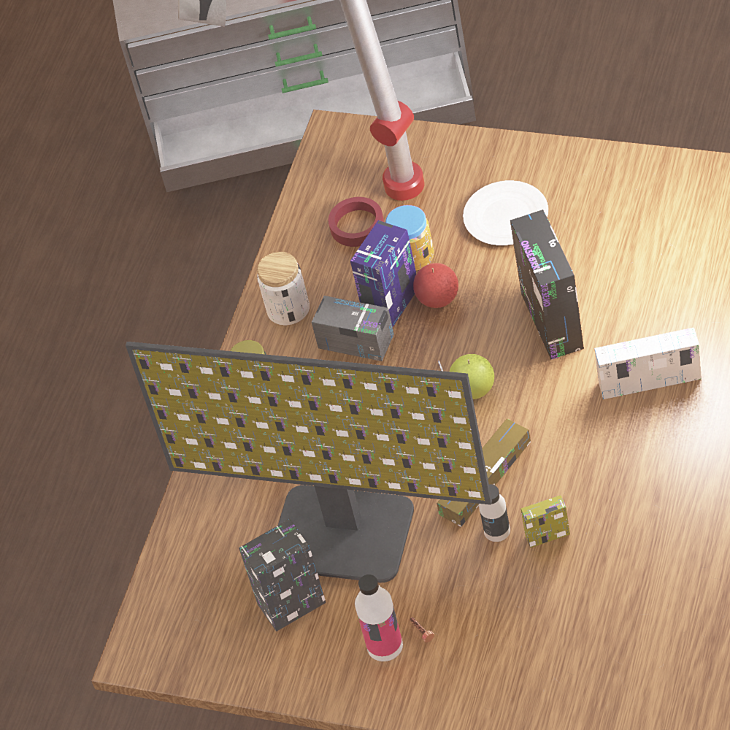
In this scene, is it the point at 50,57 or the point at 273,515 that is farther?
the point at 50,57

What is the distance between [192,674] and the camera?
4096 millimetres

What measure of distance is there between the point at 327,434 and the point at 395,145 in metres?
0.77

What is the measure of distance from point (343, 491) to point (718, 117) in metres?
1.75

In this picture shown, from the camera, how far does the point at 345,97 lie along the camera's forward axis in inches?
219.32

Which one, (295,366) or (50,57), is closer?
(295,366)

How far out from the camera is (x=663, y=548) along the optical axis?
4.11 metres

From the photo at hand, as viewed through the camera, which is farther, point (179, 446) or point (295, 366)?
point (179, 446)

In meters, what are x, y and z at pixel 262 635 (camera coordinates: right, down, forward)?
(-0.166, 0.438, 4.122)

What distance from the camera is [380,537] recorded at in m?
4.19

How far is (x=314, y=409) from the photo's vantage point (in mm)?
3937

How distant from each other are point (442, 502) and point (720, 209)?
0.79m

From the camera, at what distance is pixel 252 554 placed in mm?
4017

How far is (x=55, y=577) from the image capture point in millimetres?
5009

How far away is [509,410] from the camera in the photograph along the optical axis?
4.33 metres

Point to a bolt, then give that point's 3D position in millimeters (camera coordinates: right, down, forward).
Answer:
[425,634], at (97, 428, 4056)

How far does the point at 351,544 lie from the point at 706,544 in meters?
0.58

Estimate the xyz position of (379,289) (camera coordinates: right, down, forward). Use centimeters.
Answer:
(2.5, -13.1, 439.9)
